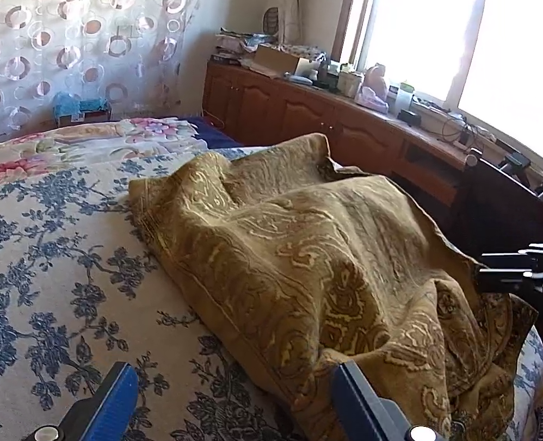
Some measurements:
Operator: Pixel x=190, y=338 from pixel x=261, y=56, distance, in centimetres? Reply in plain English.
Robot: Pixel x=261, y=56 lies at a distance from pixel x=190, y=338 of about 195.6 centimetres.
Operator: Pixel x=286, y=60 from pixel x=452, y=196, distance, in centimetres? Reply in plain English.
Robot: Pixel x=452, y=196 lies at a distance from pixel x=286, y=60 of about 113.5 centimetres.
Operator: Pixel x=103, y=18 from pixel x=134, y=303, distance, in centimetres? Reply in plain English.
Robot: Pixel x=134, y=303 lies at a distance from pixel x=103, y=18 of about 202.8 centimetres.
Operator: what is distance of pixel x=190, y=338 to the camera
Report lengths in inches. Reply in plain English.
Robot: In camera coordinates, pixel x=190, y=338 has a depth of 7.2 inches.
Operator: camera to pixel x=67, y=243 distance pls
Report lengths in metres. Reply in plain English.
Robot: From where the picture was taken, pixel x=67, y=243 is about 0.227 metres away.
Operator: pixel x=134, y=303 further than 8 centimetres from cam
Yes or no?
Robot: Yes
